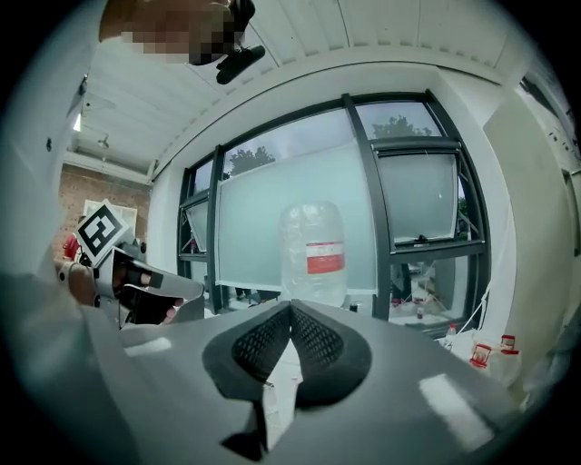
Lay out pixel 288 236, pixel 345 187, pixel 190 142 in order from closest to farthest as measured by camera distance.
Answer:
pixel 288 236 < pixel 345 187 < pixel 190 142

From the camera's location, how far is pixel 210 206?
4.791 ft

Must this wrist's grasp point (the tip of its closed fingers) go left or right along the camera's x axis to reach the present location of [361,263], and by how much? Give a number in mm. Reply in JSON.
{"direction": "right", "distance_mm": 516}

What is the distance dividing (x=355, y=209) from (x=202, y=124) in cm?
198.1

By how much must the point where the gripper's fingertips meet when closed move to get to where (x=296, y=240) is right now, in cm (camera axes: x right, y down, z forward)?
(2.4, -2.6, 34.8)

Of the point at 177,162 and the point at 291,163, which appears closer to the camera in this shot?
the point at 291,163

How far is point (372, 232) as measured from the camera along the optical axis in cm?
89.9

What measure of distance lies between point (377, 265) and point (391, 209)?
1.510ft

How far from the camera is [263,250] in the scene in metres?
1.23

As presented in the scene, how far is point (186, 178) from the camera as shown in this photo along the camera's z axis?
6.166 feet

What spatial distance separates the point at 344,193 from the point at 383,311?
35.28 inches

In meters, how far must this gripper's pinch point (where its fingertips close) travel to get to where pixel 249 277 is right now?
1.30

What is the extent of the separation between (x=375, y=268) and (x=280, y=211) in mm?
888

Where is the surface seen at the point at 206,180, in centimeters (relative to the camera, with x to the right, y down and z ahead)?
(-122.8, -75.0, 173.6)

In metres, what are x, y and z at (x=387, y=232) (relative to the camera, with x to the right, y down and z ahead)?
(0.629, 0.006, 0.795)

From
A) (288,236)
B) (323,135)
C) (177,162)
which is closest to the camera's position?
(288,236)

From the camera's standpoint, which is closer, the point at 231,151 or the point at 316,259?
the point at 316,259

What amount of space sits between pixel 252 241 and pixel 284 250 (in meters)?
0.86

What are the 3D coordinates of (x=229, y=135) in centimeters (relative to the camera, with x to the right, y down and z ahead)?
(-78.1, -121.3, 143.4)

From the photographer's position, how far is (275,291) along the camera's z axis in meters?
1.16

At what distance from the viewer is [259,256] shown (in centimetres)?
124.6

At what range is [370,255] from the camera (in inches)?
35.16

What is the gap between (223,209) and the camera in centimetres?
147.0

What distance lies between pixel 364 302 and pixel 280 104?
201.9cm

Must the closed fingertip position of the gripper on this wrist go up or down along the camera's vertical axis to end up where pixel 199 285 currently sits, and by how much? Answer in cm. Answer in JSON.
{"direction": "down", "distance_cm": 2.2}

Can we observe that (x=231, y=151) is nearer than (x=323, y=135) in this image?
No

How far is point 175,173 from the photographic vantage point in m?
1.73
